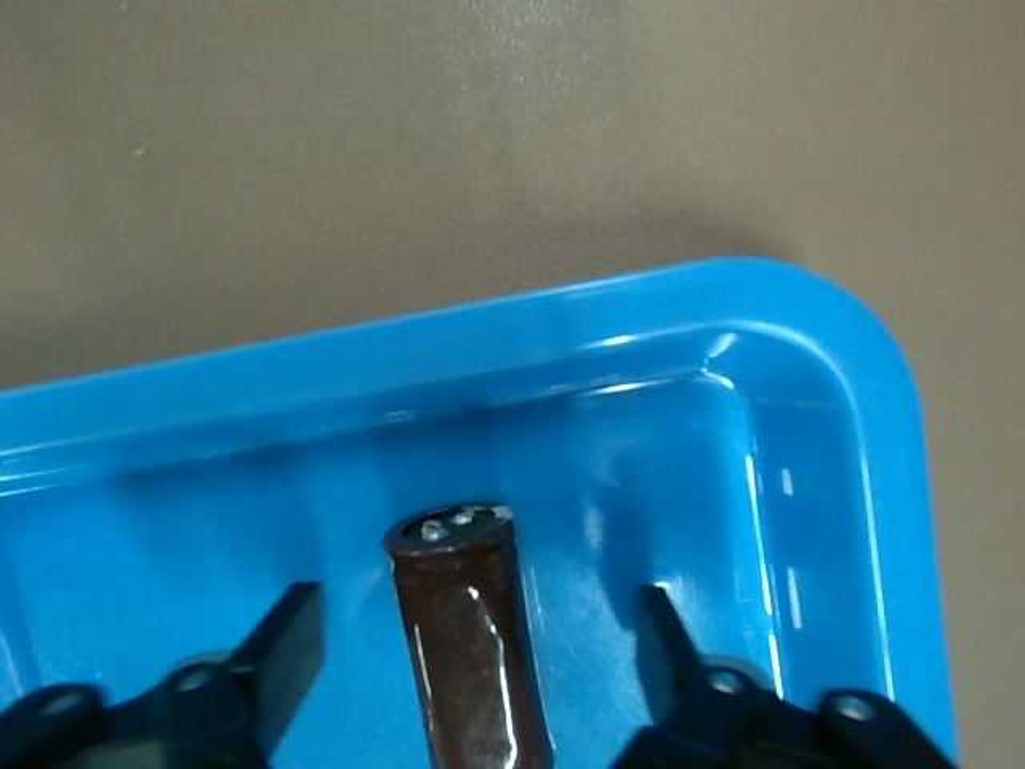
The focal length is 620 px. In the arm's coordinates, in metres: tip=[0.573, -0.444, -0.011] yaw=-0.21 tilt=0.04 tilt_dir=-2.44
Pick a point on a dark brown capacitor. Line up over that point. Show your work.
Dark brown capacitor: at (468, 641)
Going straight down, the gripper lands at: (478, 626)
Error right in the image ≈ 0.000 m
Error up in the image ≈ 0.014 m, after correcting for the viewing angle (in raw pixels, the point is below the landing spot)
Image right, in the arm's axes = (cos(yaw), sin(yaw)) = (cos(-0.21), sin(-0.21)) = (0.978, -0.208)
Image up, in the arm's axes = (-sin(yaw), cos(yaw)) = (0.208, 0.978)
Move = error right × image right + error up × image up = 0.000 × (0.978, -0.208) + 0.014 × (0.208, 0.978) = (0.003, 0.014) m
New position = tip + move = (0.573, -0.444) + (0.003, 0.014) = (0.576, -0.430) m
Distance to move = √(0.003² + 0.014²) = 0.014 m
Lined up before the move (within 0.02 m)? 0.014 < 0.02, so yes
